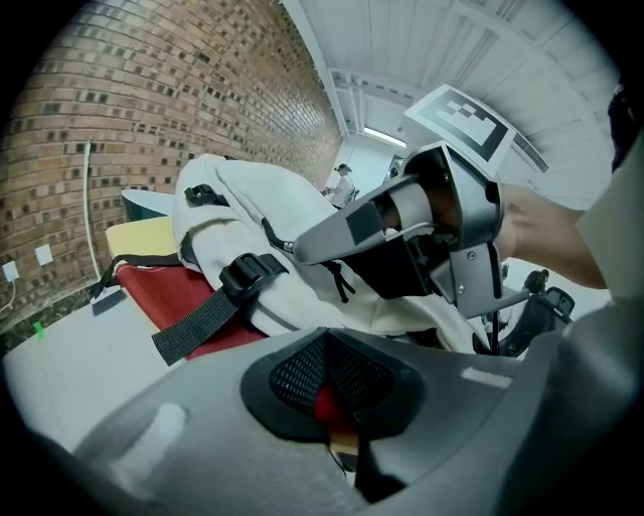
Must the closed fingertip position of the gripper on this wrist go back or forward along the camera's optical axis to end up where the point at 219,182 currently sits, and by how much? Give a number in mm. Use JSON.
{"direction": "forward", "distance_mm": 63}

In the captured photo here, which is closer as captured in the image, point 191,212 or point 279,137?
point 191,212

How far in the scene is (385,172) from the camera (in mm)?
3296

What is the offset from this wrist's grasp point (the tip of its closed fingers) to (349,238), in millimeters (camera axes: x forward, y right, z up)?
(-14, 9, 63)

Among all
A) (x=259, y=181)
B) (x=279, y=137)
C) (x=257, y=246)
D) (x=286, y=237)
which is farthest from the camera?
(x=279, y=137)

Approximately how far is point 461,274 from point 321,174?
346.1 cm

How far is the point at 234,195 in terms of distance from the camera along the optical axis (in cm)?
17.4

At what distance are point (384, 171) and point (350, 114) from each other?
1.523 m

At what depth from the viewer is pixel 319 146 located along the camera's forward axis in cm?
236.9

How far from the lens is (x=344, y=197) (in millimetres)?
2399

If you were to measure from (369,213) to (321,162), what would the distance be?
323.5cm

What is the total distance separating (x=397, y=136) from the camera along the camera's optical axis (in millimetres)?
2742

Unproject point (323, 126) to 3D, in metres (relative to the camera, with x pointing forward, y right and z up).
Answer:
(2.110, 0.000, 2.105)

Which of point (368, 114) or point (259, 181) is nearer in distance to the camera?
point (259, 181)

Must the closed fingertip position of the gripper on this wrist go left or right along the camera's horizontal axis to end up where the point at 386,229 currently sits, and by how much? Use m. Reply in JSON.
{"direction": "right", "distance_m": 0.031}

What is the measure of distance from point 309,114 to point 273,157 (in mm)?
871

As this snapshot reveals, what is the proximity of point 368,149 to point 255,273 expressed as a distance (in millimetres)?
4143

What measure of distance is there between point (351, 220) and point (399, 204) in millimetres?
32

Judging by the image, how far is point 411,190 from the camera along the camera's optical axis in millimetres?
84

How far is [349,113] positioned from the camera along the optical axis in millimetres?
2457

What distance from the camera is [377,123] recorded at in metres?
2.546

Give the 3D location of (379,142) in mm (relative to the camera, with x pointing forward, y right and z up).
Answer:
(3097, 1361, 2672)

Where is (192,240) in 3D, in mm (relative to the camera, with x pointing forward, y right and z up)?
(117, -123, 12)

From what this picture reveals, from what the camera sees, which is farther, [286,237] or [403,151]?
[403,151]

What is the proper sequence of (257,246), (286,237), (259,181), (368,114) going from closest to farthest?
(257,246) < (286,237) < (259,181) < (368,114)

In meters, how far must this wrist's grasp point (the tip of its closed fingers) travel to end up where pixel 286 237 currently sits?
0.116

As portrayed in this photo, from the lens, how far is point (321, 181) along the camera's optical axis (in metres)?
3.291
